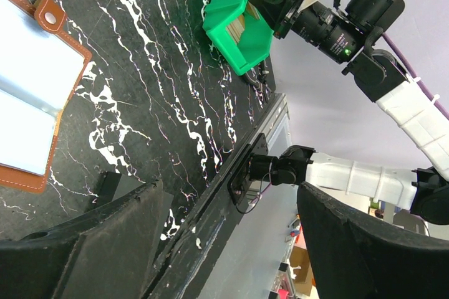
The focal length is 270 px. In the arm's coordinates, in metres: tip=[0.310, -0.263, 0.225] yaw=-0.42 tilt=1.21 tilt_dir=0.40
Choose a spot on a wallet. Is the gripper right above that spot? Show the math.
Wallet: pixel (22, 177)
Where the gripper would land: (52, 159)
Error right in the image ≈ -0.026 m
Error up in the image ≈ -0.011 m
Image right, in the arm's axes = (cos(yaw), sin(yaw)) = (cos(-0.42), sin(-0.42)) = (0.913, -0.408)
Image up, in the arm's axes = (-sin(yaw), cos(yaw)) = (0.408, 0.913)
Move = error right × image right + error up × image up = -0.026 × (0.913, -0.408) + (-0.011) × (0.408, 0.913) = (-0.028, 0.001) m
New position = tip + move = (0.310, -0.263) + (-0.028, 0.001) = (0.282, -0.262) m
Distance to move = √((-0.028)² + 0.001²) = 0.028 m
Lined up (within 0.02 m)? 0.028 ≥ 0.02, so no
